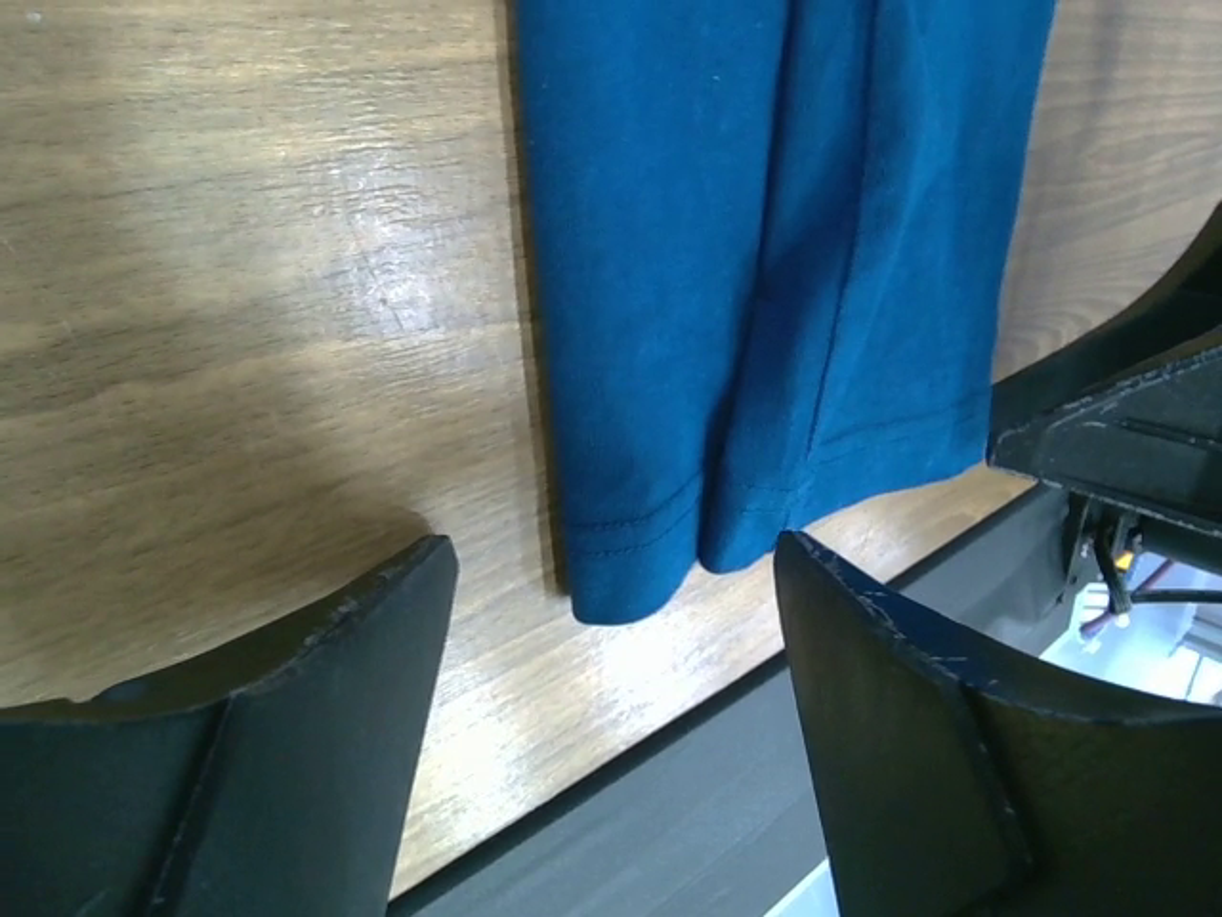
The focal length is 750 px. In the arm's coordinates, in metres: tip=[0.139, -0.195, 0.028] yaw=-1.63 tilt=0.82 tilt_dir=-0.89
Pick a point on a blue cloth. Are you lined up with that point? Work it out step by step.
Blue cloth: pixel (774, 182)
Spot straight below the gripper: (554, 507)
Offset right in the image: about 0.059 m
Offset up in the image: about 0.066 m
Image right, in the arm's axes = (cos(yaw), sin(yaw)) = (cos(-1.63), sin(-1.63)) = (-0.059, -0.998)
Image up, in the arm's axes = (-sin(yaw), cos(yaw)) = (0.998, -0.059)
Move = offset right * image right + offset up * image up = 0.059 * (-0.059, -0.998) + 0.066 * (0.998, -0.059) = (0.062, -0.063) m
Goal = tip + move = (0.139, -0.195) + (0.062, -0.063) = (0.201, -0.258) m
Length of the move = sqrt(0.062^2 + (-0.063)^2) = 0.088 m
Lined up (within 0.02 m)? 0.088 >= 0.02, so no
